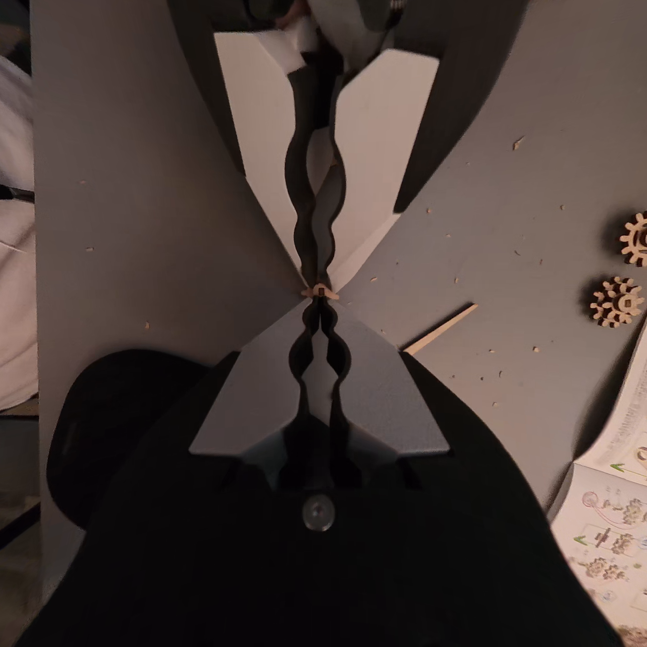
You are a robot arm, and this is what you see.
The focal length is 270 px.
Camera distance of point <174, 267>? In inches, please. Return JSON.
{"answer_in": 7}

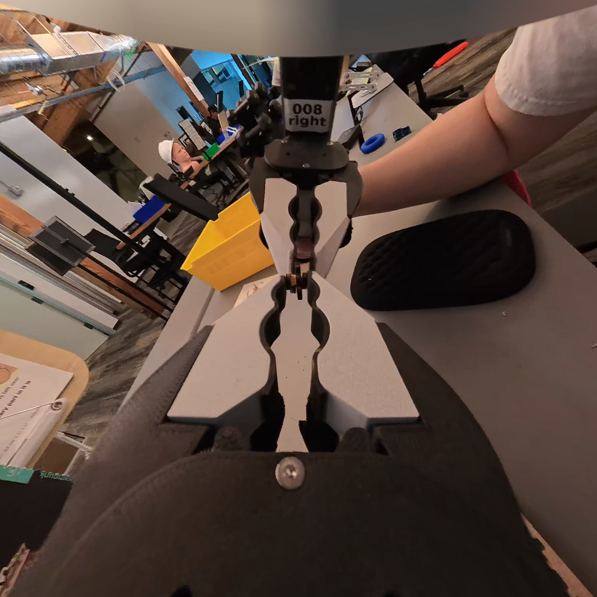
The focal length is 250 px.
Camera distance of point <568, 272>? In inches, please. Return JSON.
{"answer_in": 8}

